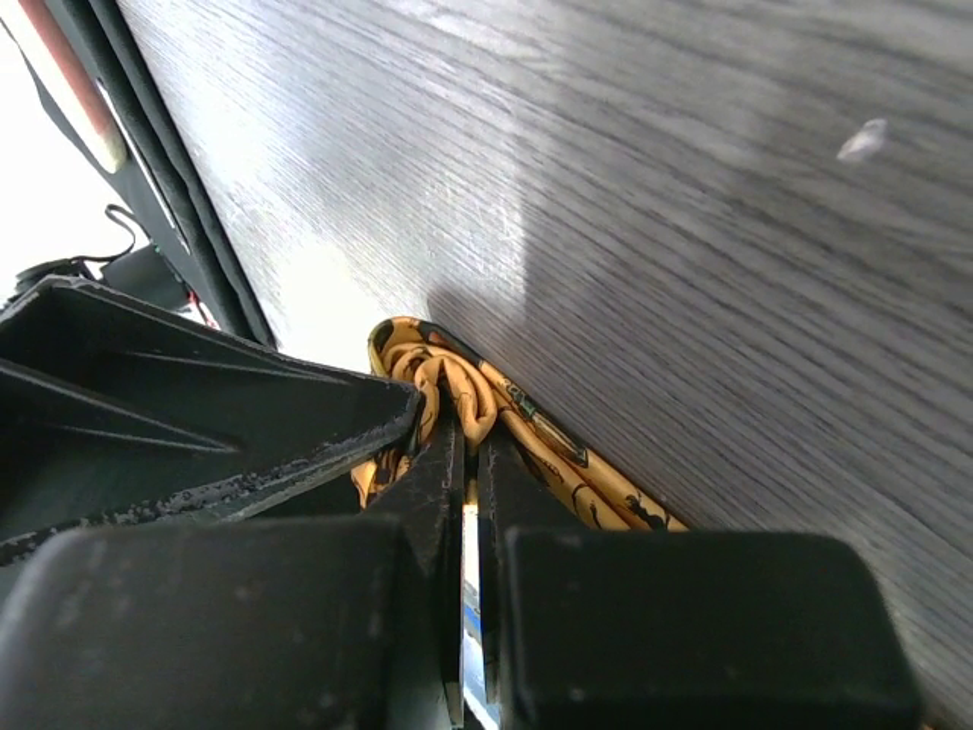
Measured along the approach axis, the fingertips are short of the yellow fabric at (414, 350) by 0.7 in.
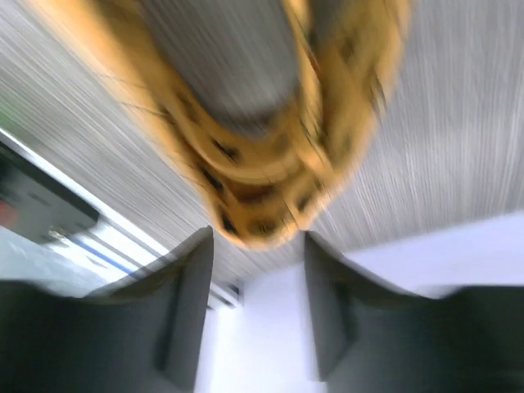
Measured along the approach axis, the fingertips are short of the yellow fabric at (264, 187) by 1.6 in.
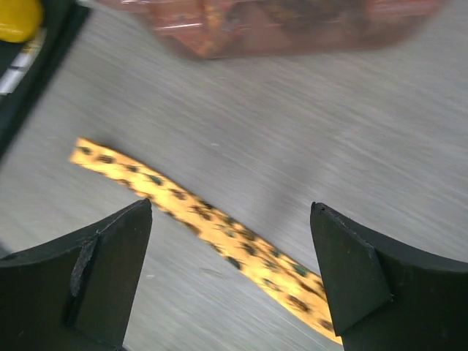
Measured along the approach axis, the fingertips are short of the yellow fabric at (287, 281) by 1.5 in.
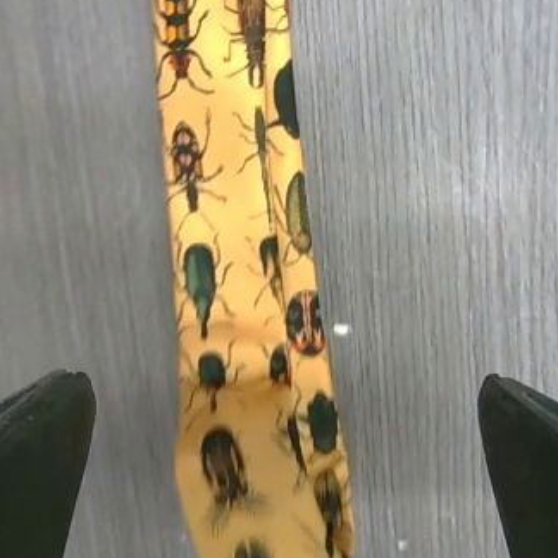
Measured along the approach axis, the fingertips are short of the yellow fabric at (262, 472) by 0.2 in.
